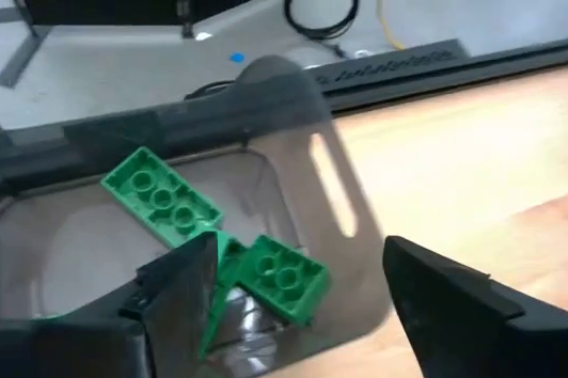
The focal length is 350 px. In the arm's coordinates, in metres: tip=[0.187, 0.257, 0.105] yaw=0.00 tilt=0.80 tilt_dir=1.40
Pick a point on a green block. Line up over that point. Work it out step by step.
Green block: pixel (173, 208)
Spot straight below the gripper: (262, 300)
Error right in the image ≈ -0.054 m
Error up in the image ≈ 0.050 m
Image right, in the arm's axes = (cos(yaw), sin(yaw)) = (cos(0.00), sin(0.00)) = (1.000, 0.000)
Image up, in the arm's axes = (-sin(yaw), cos(yaw)) = (0.000, 1.000)
Move = error right × image right + error up × image up = -0.054 × (1.000, 0.000) + 0.050 × (0.000, 1.000) = (-0.054, 0.050) m
Target = tip + move = (0.187, 0.257) + (-0.054, 0.050) = (0.133, 0.307) m
Distance to move = √((-0.054)² + 0.050²) = 0.074 m
Lined up before moving (within 0.02 m)? 0.074 ≥ 0.02, so no
